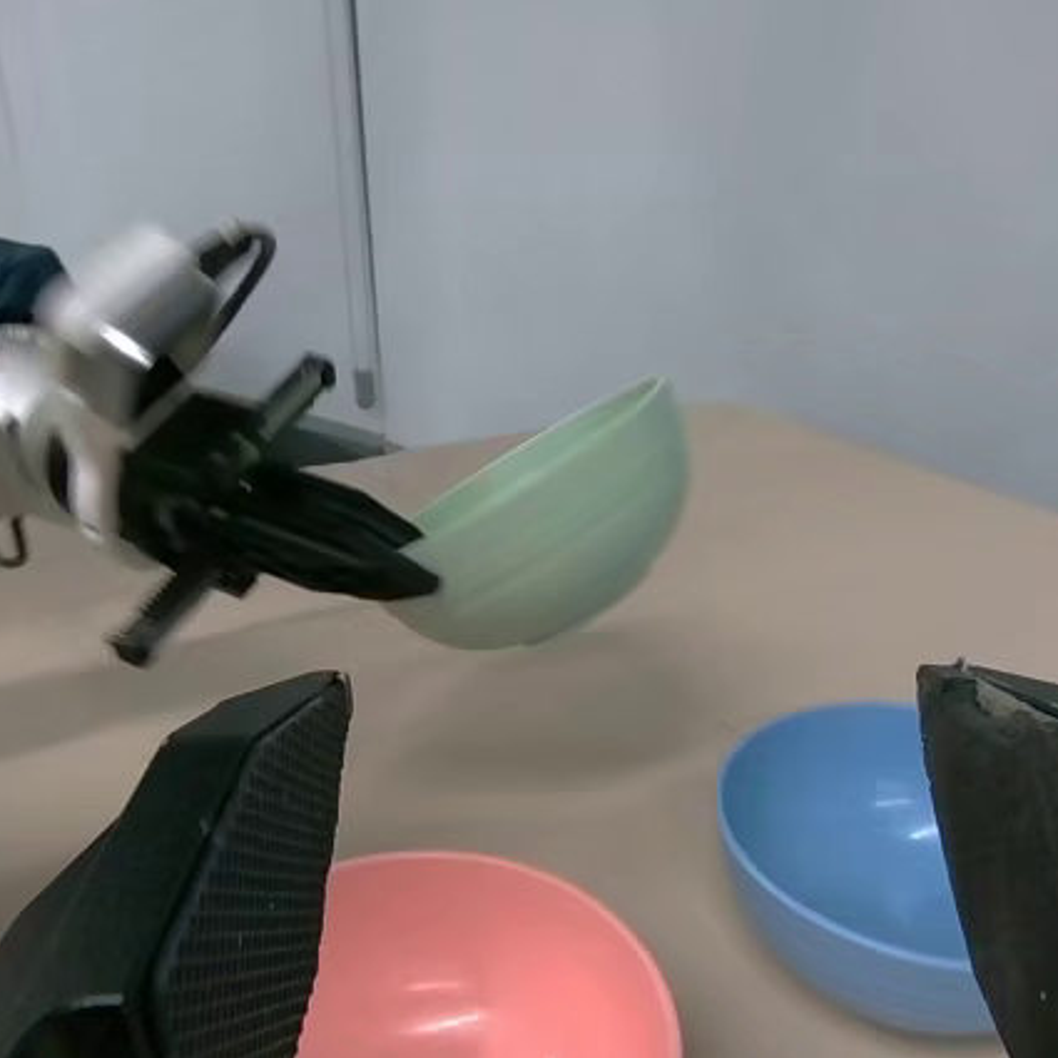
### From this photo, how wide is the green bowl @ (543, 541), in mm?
Something like 70 mm.

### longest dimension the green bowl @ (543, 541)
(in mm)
It's about 124 mm long.

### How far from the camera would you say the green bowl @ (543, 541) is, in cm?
34.9 cm.

